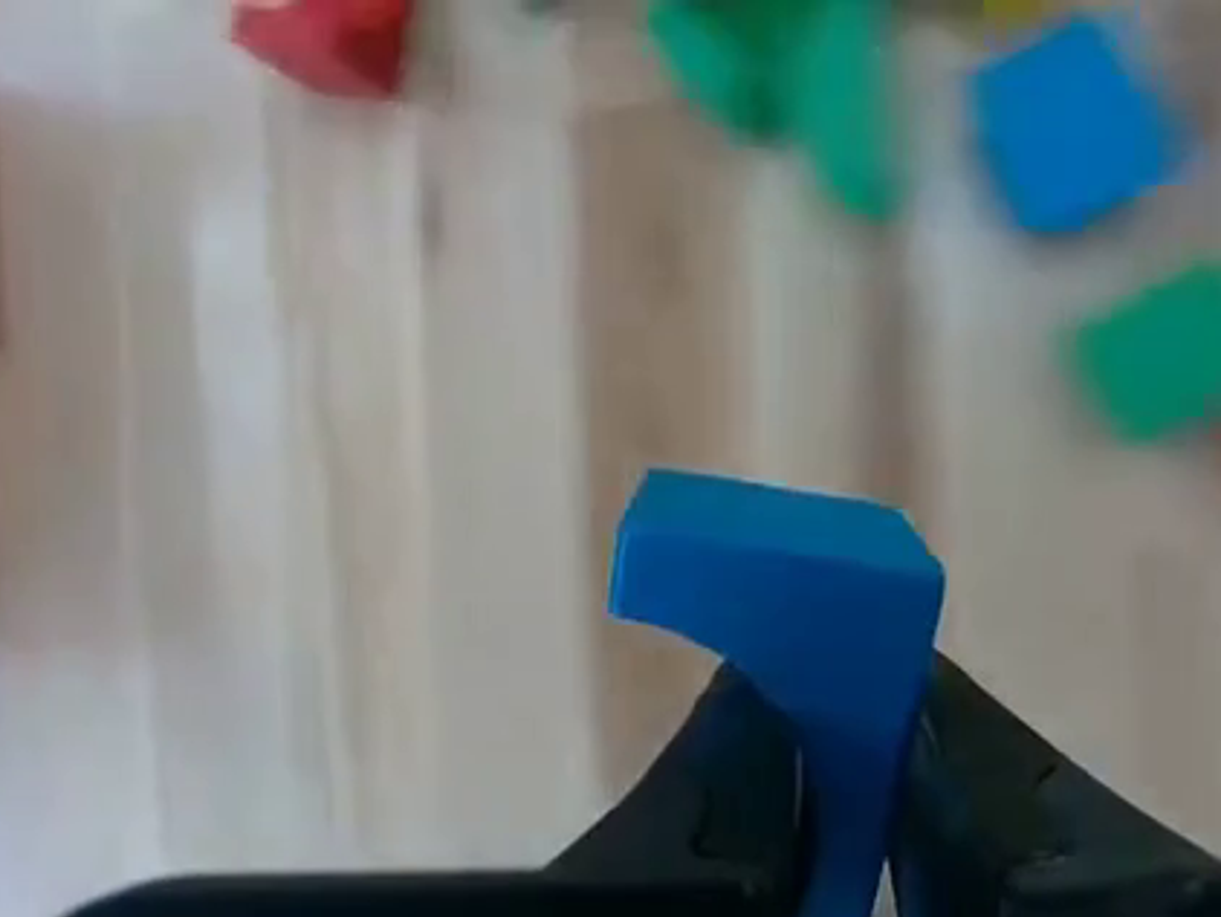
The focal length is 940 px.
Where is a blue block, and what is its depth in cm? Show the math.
Position in the image: (1077, 128)
Edge pixels: (990, 173), (1148, 81)
Size in pixels = √((1148 − 990)² + (173 − 81)²) = 183 px
Physical size ≈ 3.6 cm
Depth = focal length × physical size ÷ size in pixels = 940 × 3.6 ÷ 183 = 18.5 cm
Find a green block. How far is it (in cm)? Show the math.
Position in the image: (1181, 360)
Edge pixels: (1145, 290), (1212, 424)
Size in pixels = √((1212 − 1145)² + (424 − 290)²) = 150 px
Physical size ≈ 3.2 cm
Depth = focal length × physical size ÷ size in pixels = 940 × 3.2 ÷ 150 = 20.1 cm
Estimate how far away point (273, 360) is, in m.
0.258
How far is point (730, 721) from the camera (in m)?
0.083
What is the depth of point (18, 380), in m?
0.274
